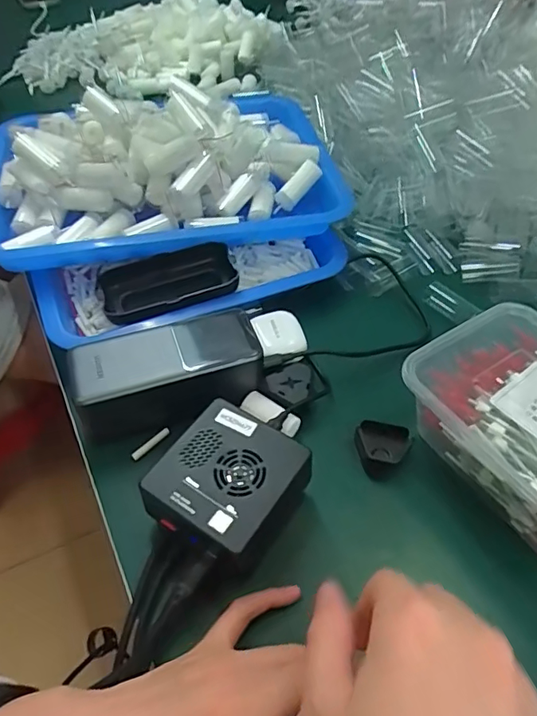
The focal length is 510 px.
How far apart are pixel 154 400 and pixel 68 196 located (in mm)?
230

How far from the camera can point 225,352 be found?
353 millimetres

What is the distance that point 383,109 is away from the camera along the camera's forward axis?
1.880ft

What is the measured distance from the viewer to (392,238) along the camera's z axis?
502 millimetres

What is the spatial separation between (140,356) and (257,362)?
0.263 ft

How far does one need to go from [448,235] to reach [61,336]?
0.37 metres

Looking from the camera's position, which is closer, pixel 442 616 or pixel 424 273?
pixel 442 616

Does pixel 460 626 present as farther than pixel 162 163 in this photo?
No

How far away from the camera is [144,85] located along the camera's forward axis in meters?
0.75

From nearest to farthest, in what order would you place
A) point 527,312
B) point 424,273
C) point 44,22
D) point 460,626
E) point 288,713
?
point 460,626 < point 288,713 < point 527,312 < point 424,273 < point 44,22

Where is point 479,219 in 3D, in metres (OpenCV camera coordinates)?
(0.200, -0.131, 0.481)

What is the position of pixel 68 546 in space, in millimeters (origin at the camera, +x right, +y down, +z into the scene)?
(-401, 377, 1014)

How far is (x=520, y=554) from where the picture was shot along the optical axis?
313mm

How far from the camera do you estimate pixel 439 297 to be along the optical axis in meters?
0.46

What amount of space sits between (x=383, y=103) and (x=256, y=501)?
48.9 cm

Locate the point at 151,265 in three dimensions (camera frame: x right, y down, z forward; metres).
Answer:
(-0.099, -0.079, 0.431)

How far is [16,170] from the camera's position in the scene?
0.45 meters

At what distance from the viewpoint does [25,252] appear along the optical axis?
0.39 meters

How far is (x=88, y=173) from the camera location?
1.438ft

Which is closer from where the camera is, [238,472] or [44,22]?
[238,472]

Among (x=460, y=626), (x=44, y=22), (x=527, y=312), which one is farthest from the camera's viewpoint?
(x=44, y=22)

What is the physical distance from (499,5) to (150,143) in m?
0.67

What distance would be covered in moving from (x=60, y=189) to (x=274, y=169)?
0.644 feet
